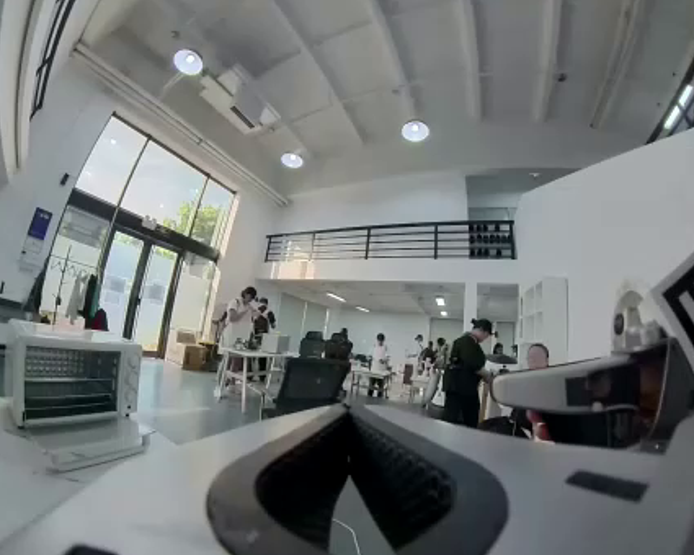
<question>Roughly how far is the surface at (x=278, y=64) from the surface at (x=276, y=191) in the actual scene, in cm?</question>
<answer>They're about 312.2cm apart.</answer>
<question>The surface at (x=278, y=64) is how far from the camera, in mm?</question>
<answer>I'd say 3540mm.</answer>
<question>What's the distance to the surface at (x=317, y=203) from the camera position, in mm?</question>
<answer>The depth is 6193mm.</answer>
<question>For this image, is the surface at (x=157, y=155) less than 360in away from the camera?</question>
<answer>Yes.</answer>
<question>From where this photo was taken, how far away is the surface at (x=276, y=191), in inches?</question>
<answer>Its depth is about 243.2in.</answer>
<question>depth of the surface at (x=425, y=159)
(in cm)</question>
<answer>Estimated at 497.6cm.</answer>
